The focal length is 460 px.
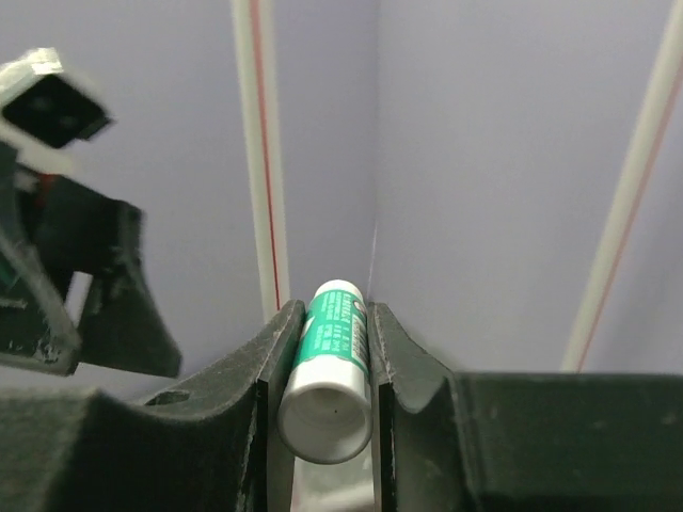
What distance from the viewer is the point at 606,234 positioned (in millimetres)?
502

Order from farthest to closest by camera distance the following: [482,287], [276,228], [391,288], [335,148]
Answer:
[391,288], [335,148], [482,287], [276,228]

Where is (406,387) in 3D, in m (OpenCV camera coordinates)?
(0.011, 0.022, 0.078)

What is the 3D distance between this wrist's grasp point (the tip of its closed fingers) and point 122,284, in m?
0.174

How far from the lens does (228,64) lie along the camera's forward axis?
2.264 ft

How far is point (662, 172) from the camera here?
511 millimetres

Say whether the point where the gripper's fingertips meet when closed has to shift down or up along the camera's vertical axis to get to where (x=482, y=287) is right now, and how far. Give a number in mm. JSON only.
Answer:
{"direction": "down", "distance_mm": 35}

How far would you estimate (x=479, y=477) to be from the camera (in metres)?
0.032

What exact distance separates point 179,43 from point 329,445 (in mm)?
674

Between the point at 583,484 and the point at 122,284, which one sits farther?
the point at 122,284

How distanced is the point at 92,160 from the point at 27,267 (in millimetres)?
500

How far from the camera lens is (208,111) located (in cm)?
70.1

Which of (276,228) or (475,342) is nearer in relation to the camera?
(276,228)

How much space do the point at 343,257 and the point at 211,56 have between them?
1.543 ft

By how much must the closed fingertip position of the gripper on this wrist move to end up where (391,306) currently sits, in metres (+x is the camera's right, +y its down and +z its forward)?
(0.111, 0.094, 0.874)

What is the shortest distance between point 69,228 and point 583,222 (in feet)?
1.893

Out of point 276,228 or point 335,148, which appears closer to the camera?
point 276,228

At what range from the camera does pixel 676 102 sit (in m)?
0.484

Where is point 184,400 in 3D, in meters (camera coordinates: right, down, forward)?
(-0.024, 0.022, 0.072)

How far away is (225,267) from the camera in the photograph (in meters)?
0.825

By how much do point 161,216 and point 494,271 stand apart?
0.535 m

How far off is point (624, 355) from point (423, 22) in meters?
0.580

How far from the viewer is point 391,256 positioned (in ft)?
3.212

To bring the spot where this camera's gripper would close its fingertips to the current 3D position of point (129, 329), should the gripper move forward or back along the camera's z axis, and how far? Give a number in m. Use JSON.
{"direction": "forward", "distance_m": 0.111}

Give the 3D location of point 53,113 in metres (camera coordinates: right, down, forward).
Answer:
(-0.158, -0.078, 0.257)

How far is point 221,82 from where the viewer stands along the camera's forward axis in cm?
69.5

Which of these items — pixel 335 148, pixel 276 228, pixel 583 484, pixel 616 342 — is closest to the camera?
pixel 583 484
